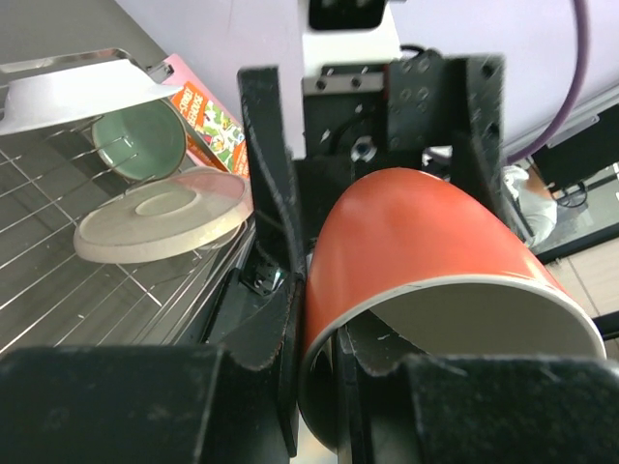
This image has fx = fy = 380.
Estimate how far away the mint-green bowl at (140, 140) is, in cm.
51.1
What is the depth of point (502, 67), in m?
0.20
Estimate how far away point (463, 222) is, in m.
0.10
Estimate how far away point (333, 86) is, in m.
0.21
